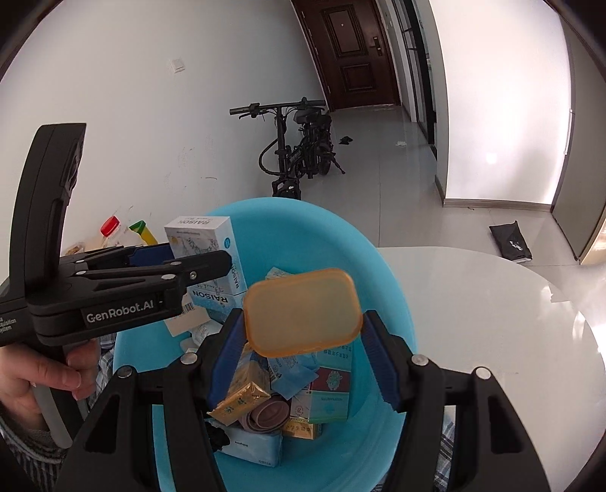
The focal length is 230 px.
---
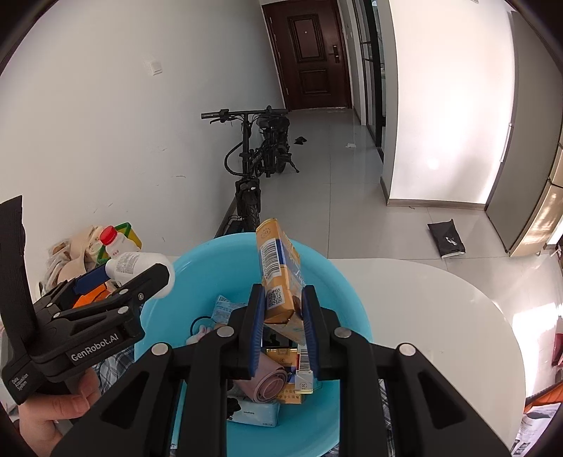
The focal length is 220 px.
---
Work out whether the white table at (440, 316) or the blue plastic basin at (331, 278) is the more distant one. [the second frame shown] the white table
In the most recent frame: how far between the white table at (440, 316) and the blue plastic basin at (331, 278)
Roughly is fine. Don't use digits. ten inches
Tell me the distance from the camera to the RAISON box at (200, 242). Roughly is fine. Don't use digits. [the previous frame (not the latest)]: six inches
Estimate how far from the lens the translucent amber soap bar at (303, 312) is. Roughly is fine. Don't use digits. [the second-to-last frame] four inches
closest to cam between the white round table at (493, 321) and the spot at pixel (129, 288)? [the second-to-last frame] the spot at pixel (129, 288)
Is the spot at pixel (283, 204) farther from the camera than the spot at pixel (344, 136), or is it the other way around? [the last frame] the spot at pixel (344, 136)
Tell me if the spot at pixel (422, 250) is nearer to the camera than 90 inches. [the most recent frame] yes
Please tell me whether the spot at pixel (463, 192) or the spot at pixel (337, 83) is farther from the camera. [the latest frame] the spot at pixel (337, 83)
